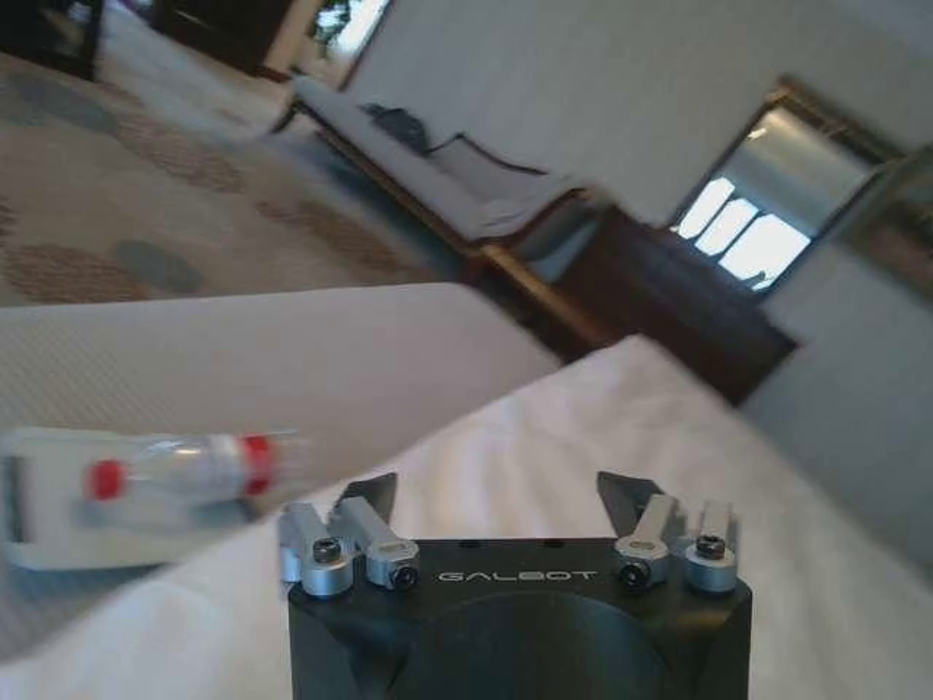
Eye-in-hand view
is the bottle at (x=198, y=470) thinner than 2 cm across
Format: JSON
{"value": false}

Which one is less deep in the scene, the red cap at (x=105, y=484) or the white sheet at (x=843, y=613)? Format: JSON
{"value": "red cap"}

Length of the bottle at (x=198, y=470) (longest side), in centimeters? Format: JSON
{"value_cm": 19.7}

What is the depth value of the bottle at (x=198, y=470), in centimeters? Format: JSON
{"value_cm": 50.0}

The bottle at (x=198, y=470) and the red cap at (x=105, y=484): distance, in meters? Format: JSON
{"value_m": 0.071}

